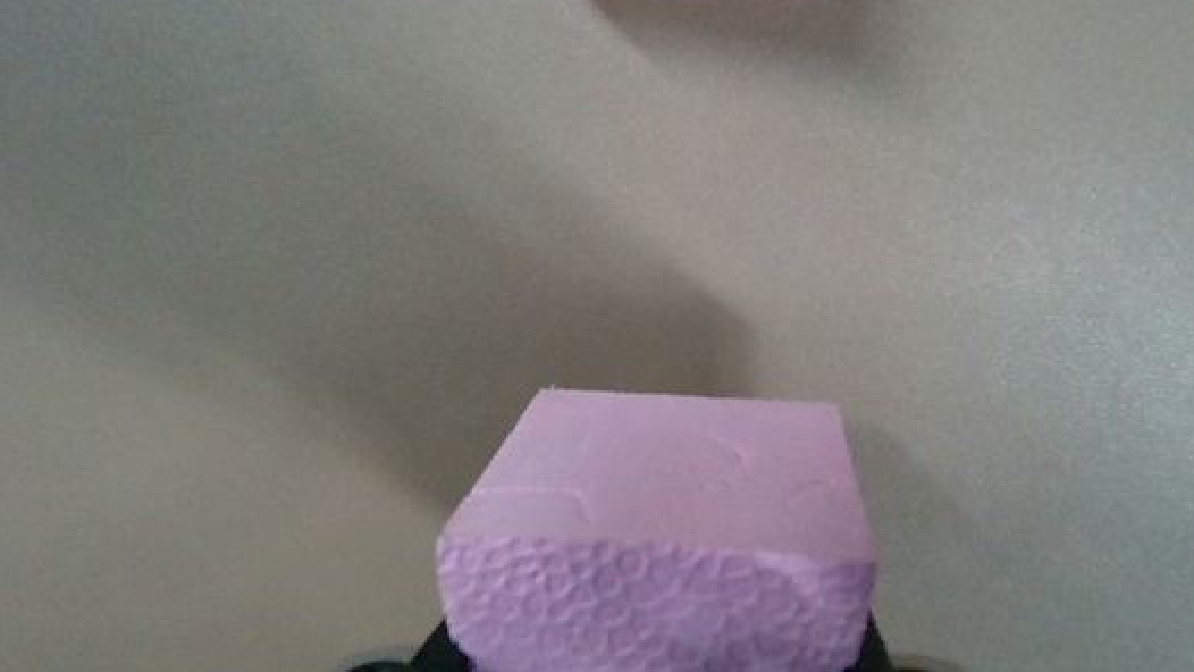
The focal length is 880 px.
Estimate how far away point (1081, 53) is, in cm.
19.3
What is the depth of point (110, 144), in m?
0.206
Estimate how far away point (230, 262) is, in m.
0.211
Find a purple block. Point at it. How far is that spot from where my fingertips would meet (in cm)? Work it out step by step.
Where the fingertips would meet: pixel (669, 635), depth: about 16.4 cm
Purple block: pixel (659, 555), depth: about 11.9 cm
Forward = object depth - fingertip depth = 11.9 - 16.4 = -4.5 cm
Right of the fingertips: about 0.2 cm
Down from the fingertips: about -2.8 cm
Distance = sqrt(forward^2 + right^2 + down^2) = sqrt((-4.5)^2 + 0.2^2 + (-2.8)^2) = 5.3 cm
